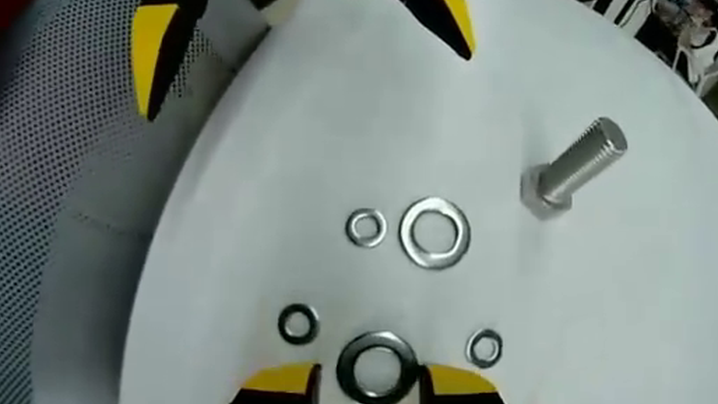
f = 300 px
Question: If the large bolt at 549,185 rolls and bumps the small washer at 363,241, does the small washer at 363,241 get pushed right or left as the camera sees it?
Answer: left

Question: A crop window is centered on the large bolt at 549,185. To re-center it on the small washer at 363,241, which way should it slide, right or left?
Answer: left

